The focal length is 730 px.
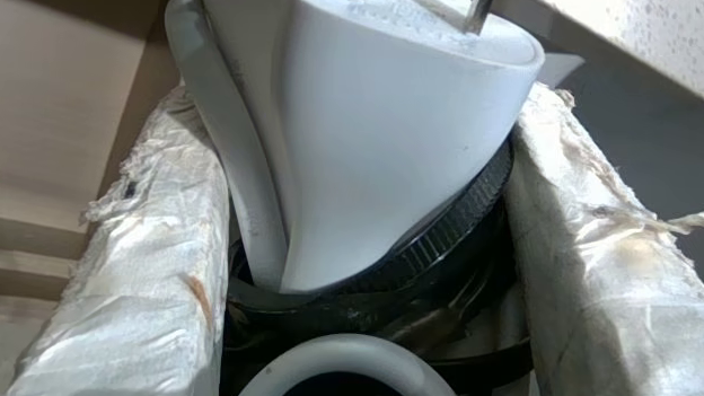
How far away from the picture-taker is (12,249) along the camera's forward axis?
0.640 metres

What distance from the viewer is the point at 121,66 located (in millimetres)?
773

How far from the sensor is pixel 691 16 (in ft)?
1.277

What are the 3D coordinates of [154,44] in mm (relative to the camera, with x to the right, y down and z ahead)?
(-220, -171, 788)

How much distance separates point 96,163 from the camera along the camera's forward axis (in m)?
0.780

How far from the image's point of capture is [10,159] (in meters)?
0.726

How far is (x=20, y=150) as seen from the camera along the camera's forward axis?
2.389 feet

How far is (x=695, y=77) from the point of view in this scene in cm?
40.1

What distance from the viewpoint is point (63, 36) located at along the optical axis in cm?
72.1

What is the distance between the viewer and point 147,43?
2.568ft
